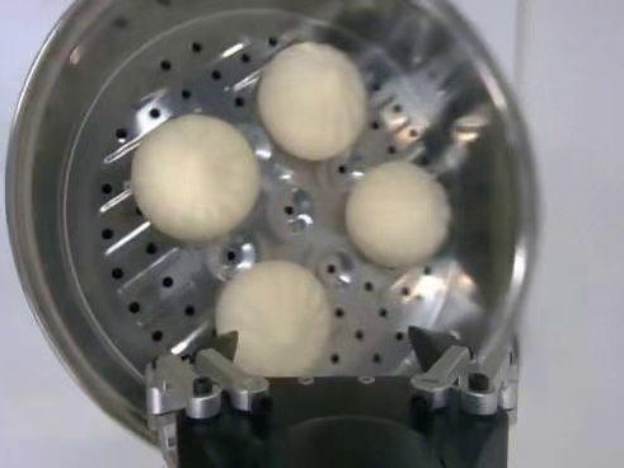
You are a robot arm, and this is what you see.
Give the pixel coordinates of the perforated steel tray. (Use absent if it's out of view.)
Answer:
x=280, y=216
